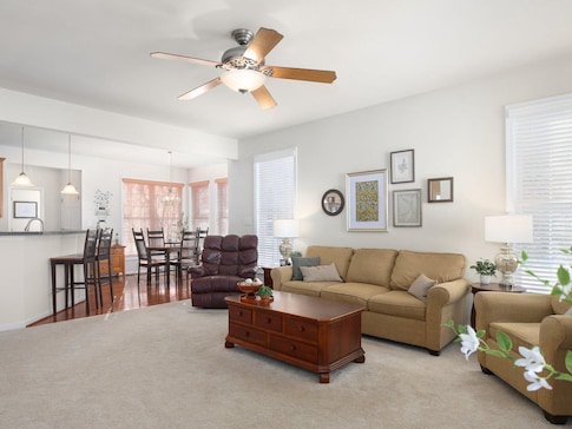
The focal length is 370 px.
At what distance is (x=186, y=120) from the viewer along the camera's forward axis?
542cm

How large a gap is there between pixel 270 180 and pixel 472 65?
3380mm

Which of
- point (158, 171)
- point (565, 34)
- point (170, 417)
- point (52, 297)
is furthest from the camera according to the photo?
point (158, 171)

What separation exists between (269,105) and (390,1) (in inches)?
49.8

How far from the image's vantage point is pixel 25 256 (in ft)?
14.4

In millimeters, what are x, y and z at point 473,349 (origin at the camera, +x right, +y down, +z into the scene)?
(373, 271, 755)

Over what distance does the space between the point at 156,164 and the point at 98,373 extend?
720 cm

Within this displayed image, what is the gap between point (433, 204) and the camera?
4.49 metres

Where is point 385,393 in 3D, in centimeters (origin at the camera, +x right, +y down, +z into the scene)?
(71, 130, 269)

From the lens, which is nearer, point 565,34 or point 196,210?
point 565,34

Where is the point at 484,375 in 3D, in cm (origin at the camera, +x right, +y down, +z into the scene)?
(159, 130, 305)

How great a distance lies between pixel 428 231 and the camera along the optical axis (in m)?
4.51

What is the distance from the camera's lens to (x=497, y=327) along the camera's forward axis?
288cm

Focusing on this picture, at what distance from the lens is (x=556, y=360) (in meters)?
2.28

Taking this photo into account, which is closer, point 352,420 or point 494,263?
point 352,420

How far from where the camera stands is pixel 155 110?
488 centimetres

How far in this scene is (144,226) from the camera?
9144 millimetres

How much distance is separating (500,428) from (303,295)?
2169mm

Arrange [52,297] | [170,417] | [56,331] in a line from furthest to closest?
[52,297]
[56,331]
[170,417]

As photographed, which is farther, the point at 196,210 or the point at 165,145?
the point at 196,210

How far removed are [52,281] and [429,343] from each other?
15.5 feet

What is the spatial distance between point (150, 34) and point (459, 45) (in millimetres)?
2651

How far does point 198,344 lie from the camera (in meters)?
3.65
